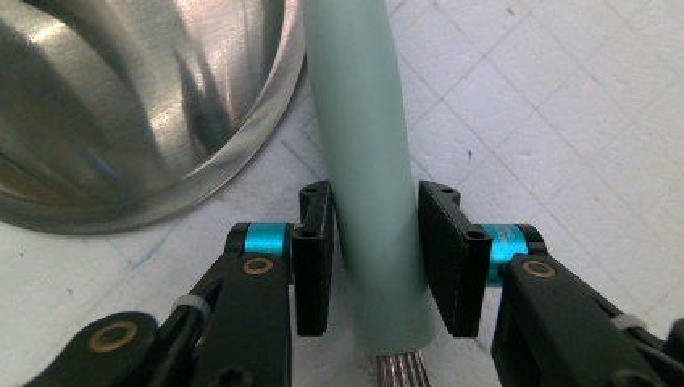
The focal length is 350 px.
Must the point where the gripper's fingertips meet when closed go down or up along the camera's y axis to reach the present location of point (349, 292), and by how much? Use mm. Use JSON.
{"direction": "down", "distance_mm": 17}

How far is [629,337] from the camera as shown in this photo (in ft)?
0.188

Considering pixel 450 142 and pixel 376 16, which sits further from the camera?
pixel 450 142

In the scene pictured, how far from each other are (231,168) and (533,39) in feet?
0.345

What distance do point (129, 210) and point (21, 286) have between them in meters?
0.046

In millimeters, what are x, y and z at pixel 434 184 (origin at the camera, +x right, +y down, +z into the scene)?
(24, -2, 91)

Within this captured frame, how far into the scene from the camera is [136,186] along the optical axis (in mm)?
110

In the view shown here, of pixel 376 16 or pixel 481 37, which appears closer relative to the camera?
pixel 376 16

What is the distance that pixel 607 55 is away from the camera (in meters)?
0.111

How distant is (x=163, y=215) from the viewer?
0.113m

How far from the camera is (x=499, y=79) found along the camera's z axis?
11.2cm

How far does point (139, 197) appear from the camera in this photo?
0.111 metres

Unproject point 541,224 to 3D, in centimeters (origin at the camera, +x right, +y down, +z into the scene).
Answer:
(6.4, 1.0, 11.1)

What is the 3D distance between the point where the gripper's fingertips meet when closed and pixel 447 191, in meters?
0.031

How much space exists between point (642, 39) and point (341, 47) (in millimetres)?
98

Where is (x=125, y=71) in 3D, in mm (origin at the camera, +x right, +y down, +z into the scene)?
(-68, -38, 109)

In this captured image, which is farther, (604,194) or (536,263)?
(604,194)

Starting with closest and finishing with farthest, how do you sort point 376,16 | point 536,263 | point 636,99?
point 536,263 < point 376,16 < point 636,99

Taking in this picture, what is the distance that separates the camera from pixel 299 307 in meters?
0.073

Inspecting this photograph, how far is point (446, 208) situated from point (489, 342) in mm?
61

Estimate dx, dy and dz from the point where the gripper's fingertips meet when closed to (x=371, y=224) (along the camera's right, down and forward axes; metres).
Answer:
(-0.003, 0.000, -0.030)

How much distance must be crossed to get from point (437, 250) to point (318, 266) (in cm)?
2.8

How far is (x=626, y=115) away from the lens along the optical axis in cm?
11.1

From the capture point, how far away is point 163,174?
0.110 metres

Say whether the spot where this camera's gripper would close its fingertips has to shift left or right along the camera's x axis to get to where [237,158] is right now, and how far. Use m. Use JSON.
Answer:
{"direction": "left", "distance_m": 0.043}

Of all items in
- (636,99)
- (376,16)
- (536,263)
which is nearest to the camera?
(536,263)

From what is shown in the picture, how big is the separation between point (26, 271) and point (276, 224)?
0.321 ft
